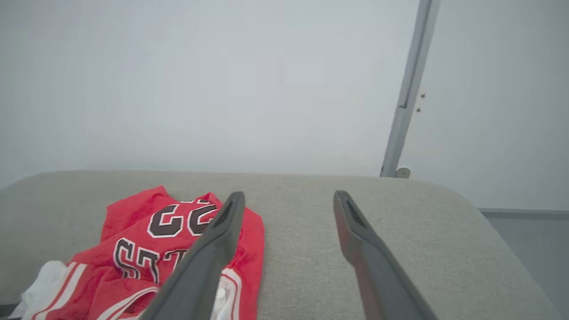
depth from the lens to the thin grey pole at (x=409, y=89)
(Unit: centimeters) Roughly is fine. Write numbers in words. fifty-seven centimetres
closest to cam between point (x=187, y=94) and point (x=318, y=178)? point (x=318, y=178)
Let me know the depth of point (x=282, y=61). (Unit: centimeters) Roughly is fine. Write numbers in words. fifty-one centimetres
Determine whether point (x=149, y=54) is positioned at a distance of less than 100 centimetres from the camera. yes
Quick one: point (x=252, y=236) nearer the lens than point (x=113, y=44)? yes
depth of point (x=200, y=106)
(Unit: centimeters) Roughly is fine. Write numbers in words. fifty-nine centimetres
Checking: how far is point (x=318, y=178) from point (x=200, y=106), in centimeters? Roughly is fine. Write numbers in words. thirty-seven centimetres
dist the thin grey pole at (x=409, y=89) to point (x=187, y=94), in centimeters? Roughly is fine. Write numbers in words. fifty-eight centimetres
